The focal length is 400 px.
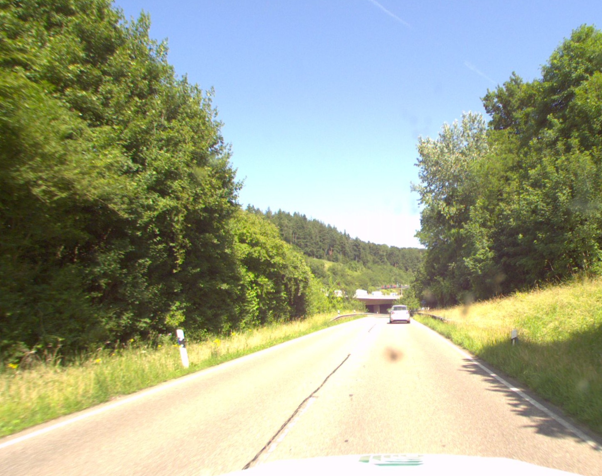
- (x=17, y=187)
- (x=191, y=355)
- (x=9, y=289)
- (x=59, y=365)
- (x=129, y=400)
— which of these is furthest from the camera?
(x=191, y=355)

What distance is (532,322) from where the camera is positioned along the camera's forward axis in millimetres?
14236

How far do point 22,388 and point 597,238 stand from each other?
2917 cm

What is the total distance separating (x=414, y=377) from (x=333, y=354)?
15.8 feet

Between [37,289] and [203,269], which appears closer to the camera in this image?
[37,289]

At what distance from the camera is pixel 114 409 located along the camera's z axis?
659 centimetres

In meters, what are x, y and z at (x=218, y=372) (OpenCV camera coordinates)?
(-1.90, 3.18, 9.86)

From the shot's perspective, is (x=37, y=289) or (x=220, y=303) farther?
(x=220, y=303)

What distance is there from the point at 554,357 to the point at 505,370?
5.80 ft

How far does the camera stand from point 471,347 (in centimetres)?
1130

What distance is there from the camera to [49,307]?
1026 cm

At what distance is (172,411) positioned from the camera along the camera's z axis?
6156 millimetres

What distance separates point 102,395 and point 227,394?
2.01 metres

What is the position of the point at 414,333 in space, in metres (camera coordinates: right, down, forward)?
(5.90, 4.82, 19.75)

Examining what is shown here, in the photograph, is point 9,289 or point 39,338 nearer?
point 9,289

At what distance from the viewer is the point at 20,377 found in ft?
27.8

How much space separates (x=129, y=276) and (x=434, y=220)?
43.3 metres

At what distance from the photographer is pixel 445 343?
14.2 metres

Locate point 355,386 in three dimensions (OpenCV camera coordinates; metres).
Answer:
(1.04, 2.76, 7.28)

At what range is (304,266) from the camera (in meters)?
26.5

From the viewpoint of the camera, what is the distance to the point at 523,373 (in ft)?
21.0

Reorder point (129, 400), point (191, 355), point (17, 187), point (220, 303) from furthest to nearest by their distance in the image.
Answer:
1. point (220, 303)
2. point (191, 355)
3. point (17, 187)
4. point (129, 400)

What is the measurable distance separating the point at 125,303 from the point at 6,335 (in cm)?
350
